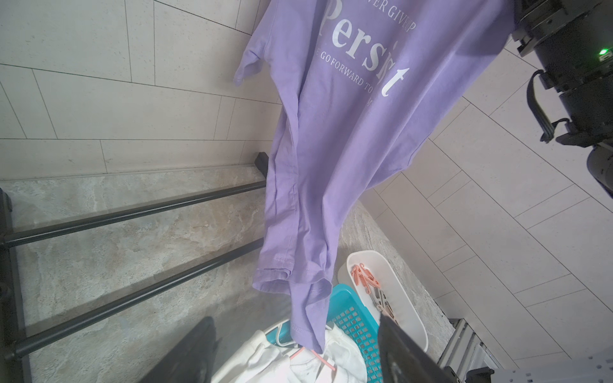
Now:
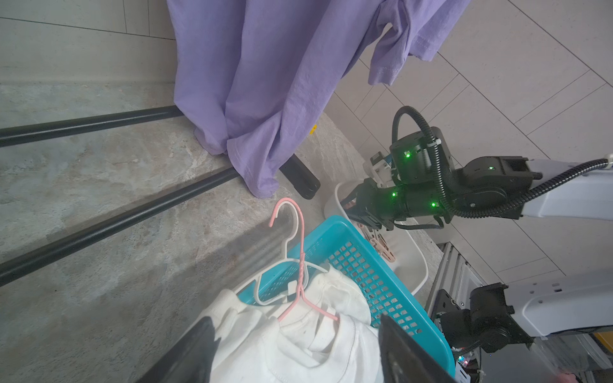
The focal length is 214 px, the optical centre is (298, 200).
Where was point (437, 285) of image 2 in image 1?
[444, 361]
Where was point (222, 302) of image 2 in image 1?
[256, 338]
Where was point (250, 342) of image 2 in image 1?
[271, 368]
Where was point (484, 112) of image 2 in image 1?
[485, 203]
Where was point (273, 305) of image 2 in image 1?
[287, 348]
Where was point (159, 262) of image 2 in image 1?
[213, 302]
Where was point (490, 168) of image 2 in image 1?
moved
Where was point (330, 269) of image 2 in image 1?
[334, 327]
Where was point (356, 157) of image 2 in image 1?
[373, 226]
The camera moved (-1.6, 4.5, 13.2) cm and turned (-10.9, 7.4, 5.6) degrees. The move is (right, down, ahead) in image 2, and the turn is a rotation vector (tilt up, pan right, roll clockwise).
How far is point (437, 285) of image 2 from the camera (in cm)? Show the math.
Match in image 1: (444, 361)
Lens distortion: small, but non-square pixels can throw off triangulation
Depth by eye ≈ 54.4 cm
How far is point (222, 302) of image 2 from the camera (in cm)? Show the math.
Match in image 1: (256, 338)
Lens distortion: small, but non-square pixels can throw off triangulation
Depth by eye ≈ 18.2 cm
